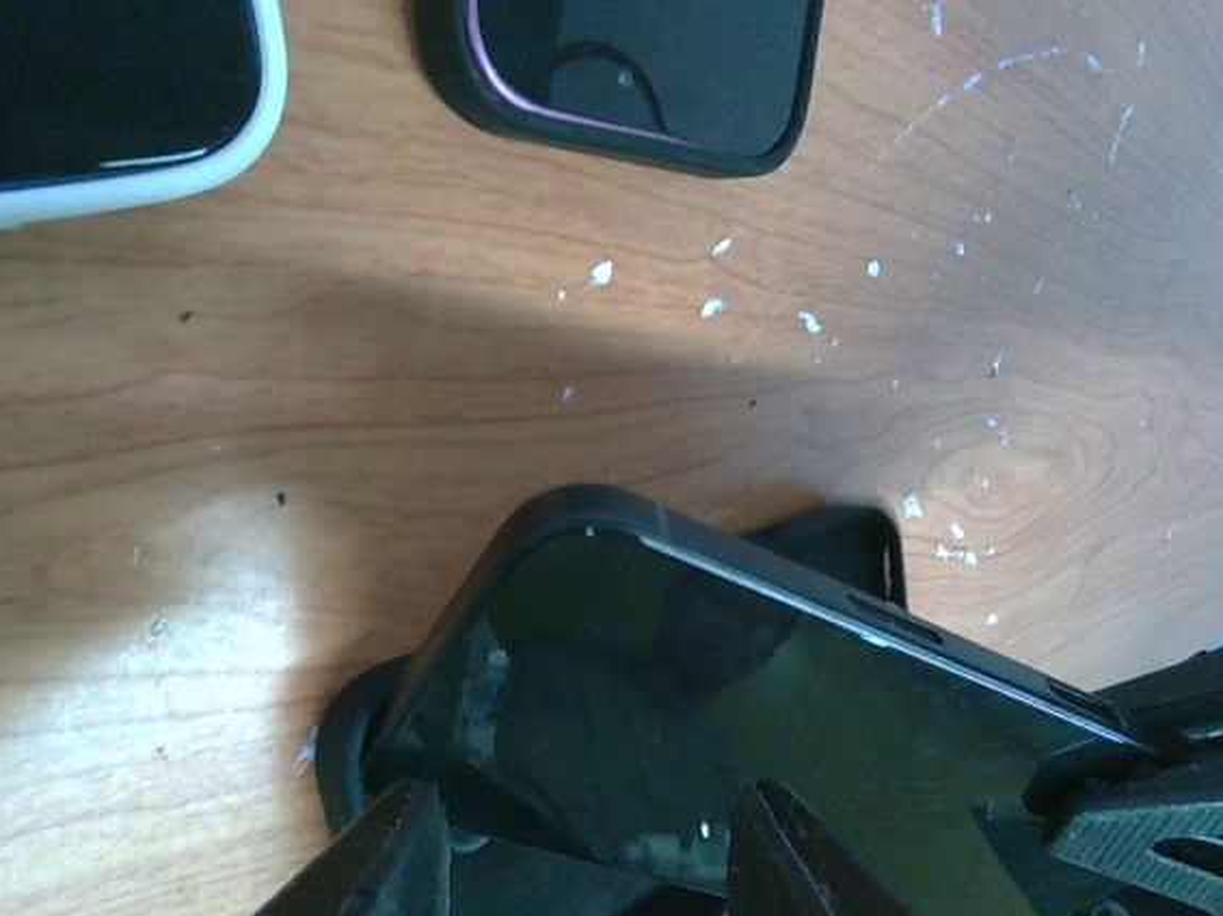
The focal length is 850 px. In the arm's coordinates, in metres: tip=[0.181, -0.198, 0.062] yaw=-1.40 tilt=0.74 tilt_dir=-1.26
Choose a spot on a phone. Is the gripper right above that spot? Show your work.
Phone: pixel (629, 659)
Spot straight below the gripper: (437, 719)
Error right in the image ≈ 0.023 m
Error up in the image ≈ 0.007 m
Image right, in the arm's axes = (cos(yaw), sin(yaw)) = (cos(-1.40), sin(-1.40)) = (0.170, -0.985)
Image up, in the arm's axes = (-sin(yaw), cos(yaw)) = (0.985, 0.170)
Move = error right * image right + error up * image up = 0.023 * (0.170, -0.985) + 0.007 * (0.985, 0.170) = (0.011, -0.021) m
Target = tip + move = (0.181, -0.198) + (0.011, -0.021) = (0.192, -0.219) m
Distance to move = sqrt(0.011^2 + (-0.021)^2) = 0.024 m
Lined up (within 0.02 m)? 0.024 >= 0.02, so no
